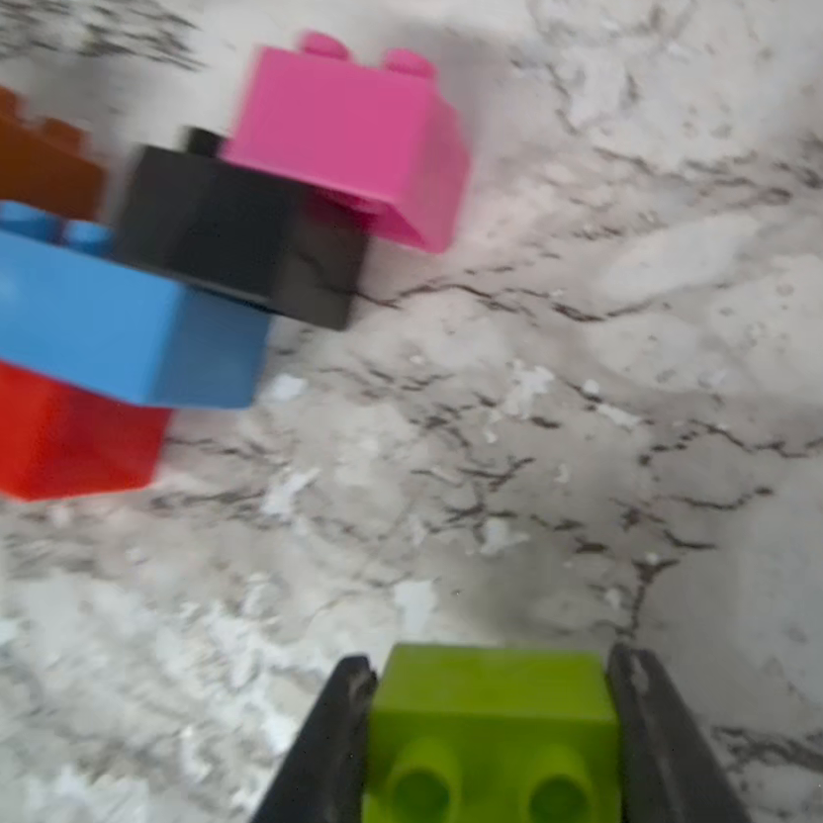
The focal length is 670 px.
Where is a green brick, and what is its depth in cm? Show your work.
Pixel: (489, 807)
Endpoints: (367, 780), (617, 780)
Size in the image = 617 − 367 = 250 px
Real size ≈ 2.8 cm
Distance = focal length × real size ÷ size in the image = 670 × 2.8 ÷ 250 = 7.5 cm
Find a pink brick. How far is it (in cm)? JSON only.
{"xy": [344, 128], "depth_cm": 10.5}
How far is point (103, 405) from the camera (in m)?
0.117
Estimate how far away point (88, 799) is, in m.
0.129
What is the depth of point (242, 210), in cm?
10.6
